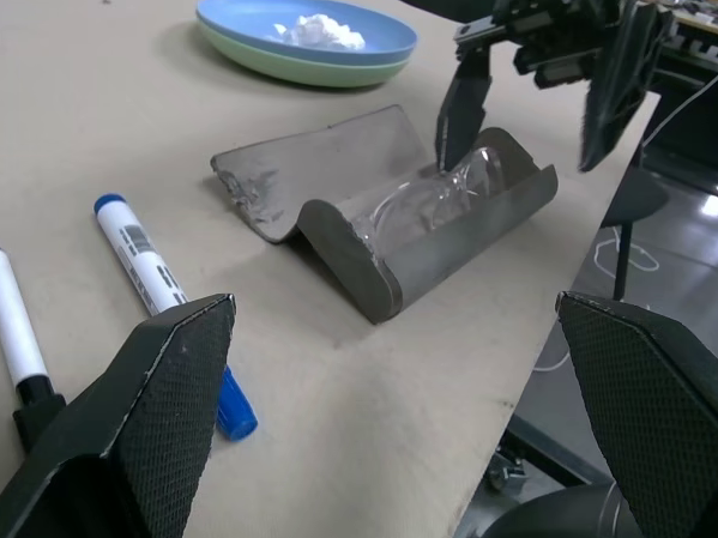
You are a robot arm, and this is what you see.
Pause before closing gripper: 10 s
Depth reading at the pale green plate at column 284, row 67? Give it in centimeters. Around 30.0 centimetres.
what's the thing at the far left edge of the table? a white marker with a black cap
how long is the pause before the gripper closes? 10 s
Calculate the distance from the pale green plate at column 284, row 67 to the point at column 182, row 207. Give it in centimeters. About 15.5 centimetres, straight-line.
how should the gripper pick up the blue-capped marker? Close the fingers across the middle of its barrel and lift gently so it doesn't roll away.
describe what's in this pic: A tabletop with an open grey case holding a clear item, two markers, and stacked plates with something white on top, with black gripper fingers in view.
